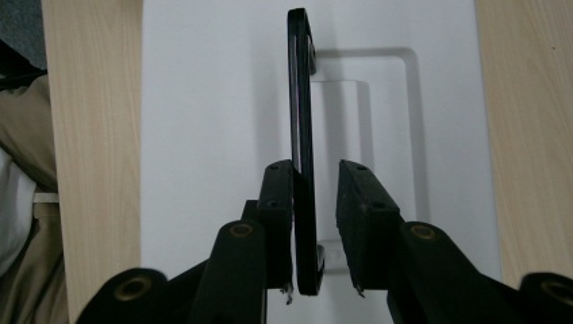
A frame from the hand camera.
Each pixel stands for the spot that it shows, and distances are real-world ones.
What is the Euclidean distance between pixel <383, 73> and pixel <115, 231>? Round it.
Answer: Roughly 11 in
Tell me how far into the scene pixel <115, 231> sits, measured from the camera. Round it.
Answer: Roughly 11 in
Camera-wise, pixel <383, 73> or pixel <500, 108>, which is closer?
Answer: Pixel <383, 73>
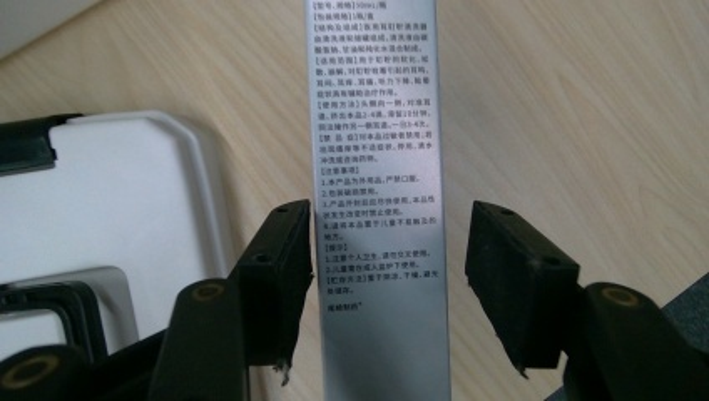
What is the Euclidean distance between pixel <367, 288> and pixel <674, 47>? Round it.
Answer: Roughly 9 in
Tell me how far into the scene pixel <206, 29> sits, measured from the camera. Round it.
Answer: Roughly 7 in
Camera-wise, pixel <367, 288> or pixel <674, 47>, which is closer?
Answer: Pixel <367, 288>
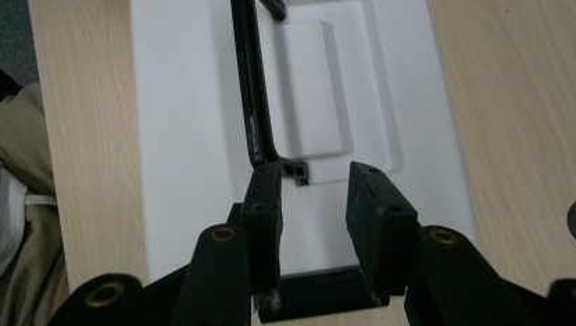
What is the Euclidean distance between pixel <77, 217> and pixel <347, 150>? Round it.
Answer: Roughly 11 in
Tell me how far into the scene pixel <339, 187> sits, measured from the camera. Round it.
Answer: Roughly 6 in
